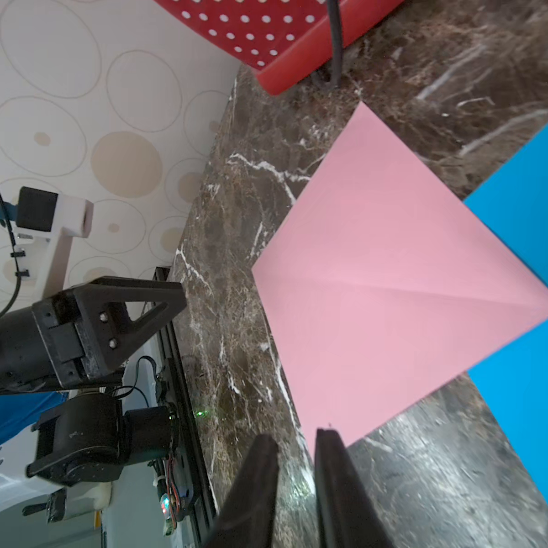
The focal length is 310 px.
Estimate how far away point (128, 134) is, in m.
0.481
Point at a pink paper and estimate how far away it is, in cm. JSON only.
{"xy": [395, 292], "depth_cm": 19.8}
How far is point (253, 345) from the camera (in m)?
0.316
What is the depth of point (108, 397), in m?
0.365
